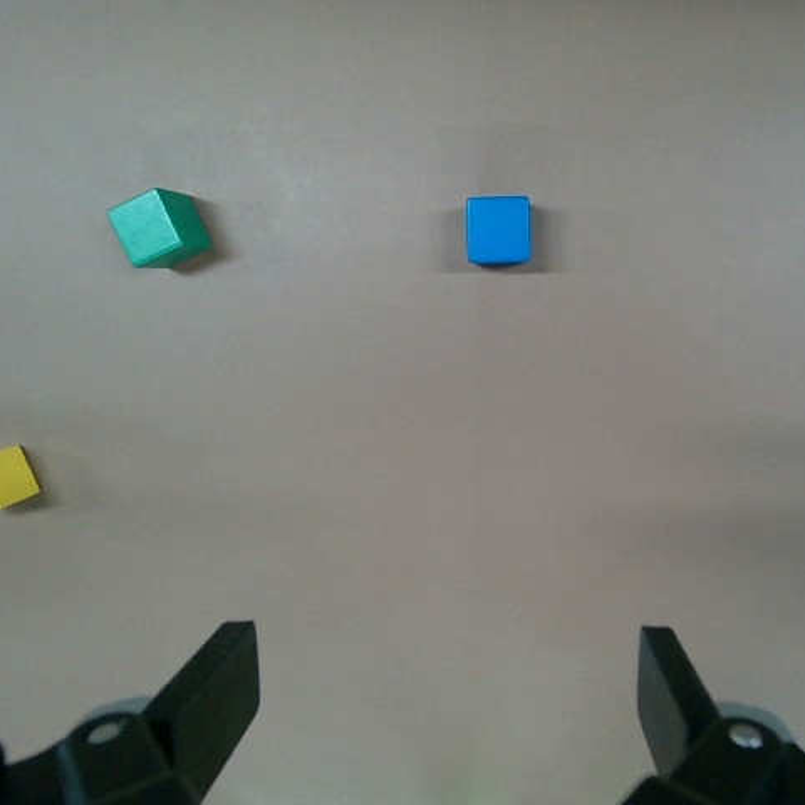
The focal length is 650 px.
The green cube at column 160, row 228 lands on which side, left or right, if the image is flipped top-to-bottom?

left

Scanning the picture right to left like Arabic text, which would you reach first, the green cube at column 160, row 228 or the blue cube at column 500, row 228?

the blue cube

